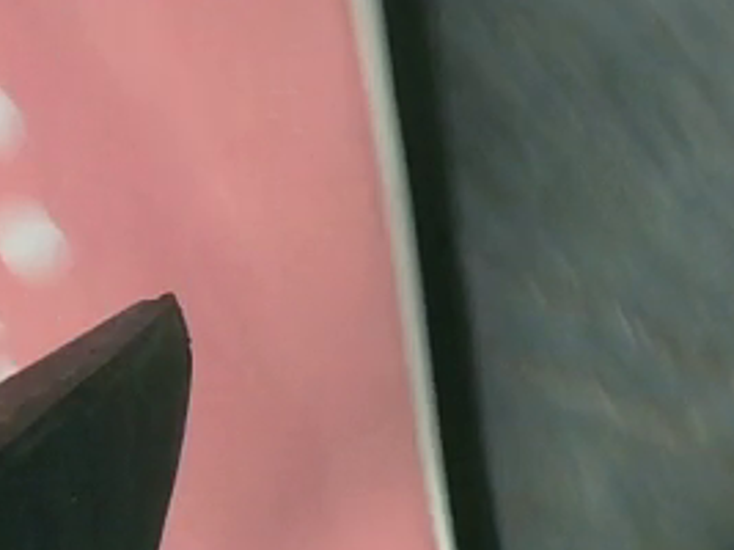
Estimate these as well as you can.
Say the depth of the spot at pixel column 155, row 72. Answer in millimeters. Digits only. 227
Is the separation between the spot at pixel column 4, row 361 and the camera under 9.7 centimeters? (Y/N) N
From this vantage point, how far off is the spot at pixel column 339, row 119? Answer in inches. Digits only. 9.2
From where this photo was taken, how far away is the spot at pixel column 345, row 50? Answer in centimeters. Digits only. 22.9
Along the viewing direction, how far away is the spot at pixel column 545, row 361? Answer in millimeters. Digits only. 305
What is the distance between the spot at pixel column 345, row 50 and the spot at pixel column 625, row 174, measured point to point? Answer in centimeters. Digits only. 9.7
